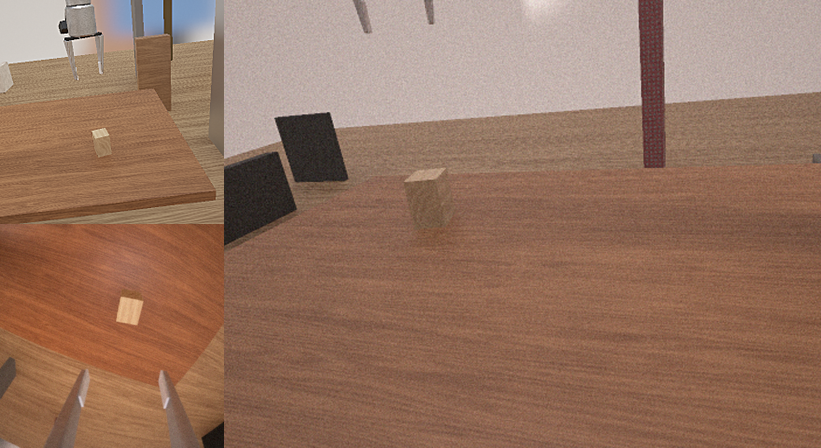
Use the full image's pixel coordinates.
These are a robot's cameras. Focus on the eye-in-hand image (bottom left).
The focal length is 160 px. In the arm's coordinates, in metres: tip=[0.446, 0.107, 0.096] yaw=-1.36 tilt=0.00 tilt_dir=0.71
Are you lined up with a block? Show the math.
Block: pixel (129, 307)
Spot straight below the gripper: (125, 309)
Offset right in the picture ≈ 0.007 m
Offset up in the picture ≈ 0.005 m
Picture right, in the arm's axes = (cos(yaw), sin(yaw)) = (cos(-1.36), sin(-1.36)) = (0.209, -0.978)
Picture up, in the arm's axes = (-sin(yaw), cos(yaw)) = (0.978, 0.209)
Move = offset right · picture right + offset up · picture up = 0.007 · (0.209, -0.978) + 0.005 · (0.978, 0.209) = (0.006, -0.006) m
New position = tip + move = (0.446, 0.107) + (0.006, -0.006) = (0.452, 0.101) m
Length of the move = √(0.006² + (-0.006)²) = 0.008 m
Lined up (within 0.02 m)? 0.008 < 0.02, so yes
